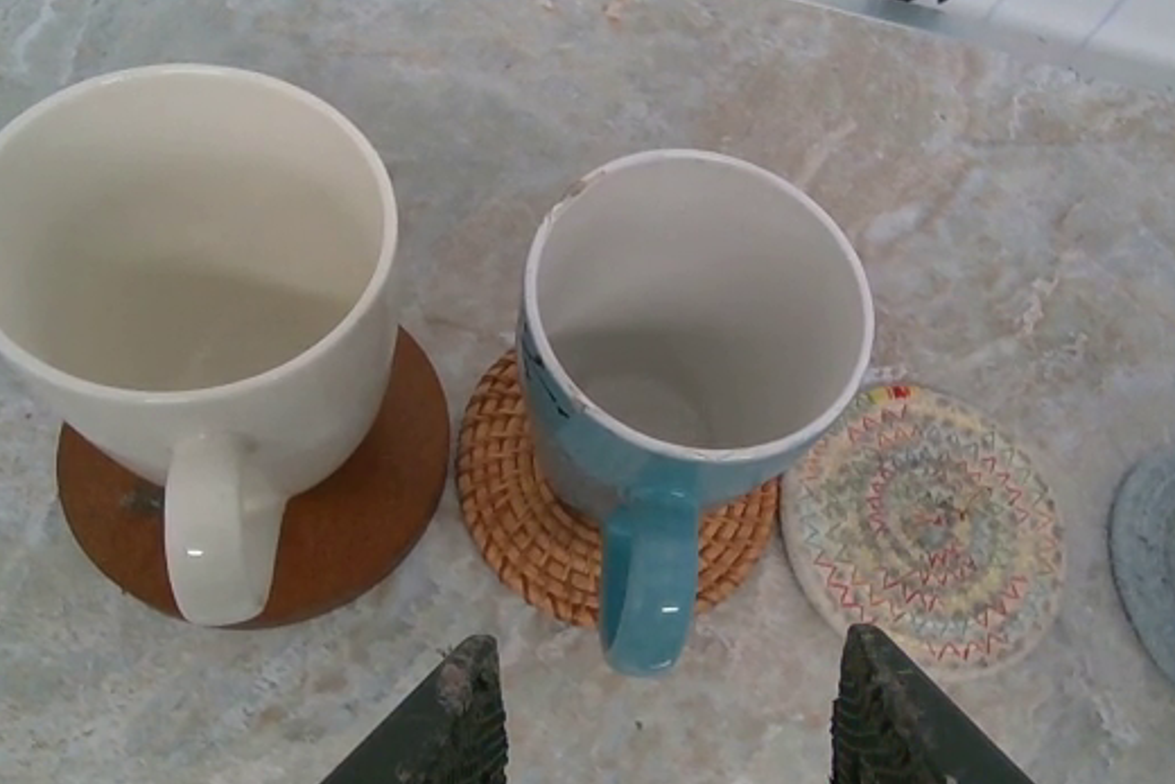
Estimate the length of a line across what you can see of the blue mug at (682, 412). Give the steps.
Real size: about 6.7 cm
Opposite edges: (521, 304), (776, 476)
Size in the image = sqrt((776 - 521)^2 + (476 - 304)^2) = 308 px
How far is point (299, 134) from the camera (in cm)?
20.0
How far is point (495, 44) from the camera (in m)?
0.370
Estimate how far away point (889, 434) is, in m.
0.320
